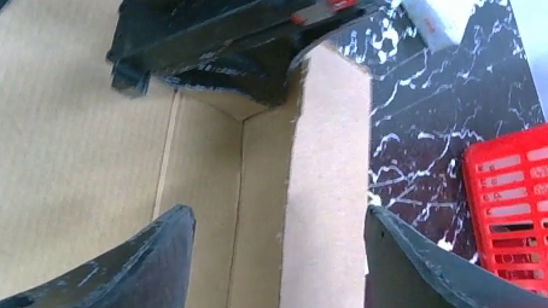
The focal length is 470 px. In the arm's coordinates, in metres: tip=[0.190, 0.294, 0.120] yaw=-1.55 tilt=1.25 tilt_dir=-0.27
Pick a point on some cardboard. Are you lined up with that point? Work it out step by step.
Cardboard: pixel (33, 168)
Going straight down, the gripper lands at: (137, 245)
Offset right in the picture: about -0.050 m
Offset up in the picture: about 0.030 m
Picture right, in the arm's axes = (cos(yaw), sin(yaw)) = (cos(-1.55), sin(-1.55)) = (0.021, -1.000)
Picture up, in the arm's axes = (-sin(yaw), cos(yaw)) = (1.000, 0.021)
Move = offset right * picture right + offset up * picture up = -0.050 * (0.021, -1.000) + 0.030 * (1.000, 0.021) = (0.029, 0.051) m
New position = tip + move = (0.190, 0.294) + (0.029, 0.051) = (0.219, 0.345) m
Distance to move = sqrt(0.029^2 + 0.051^2) = 0.059 m
Lined up (within 0.02 m)? 0.059 >= 0.02, so no
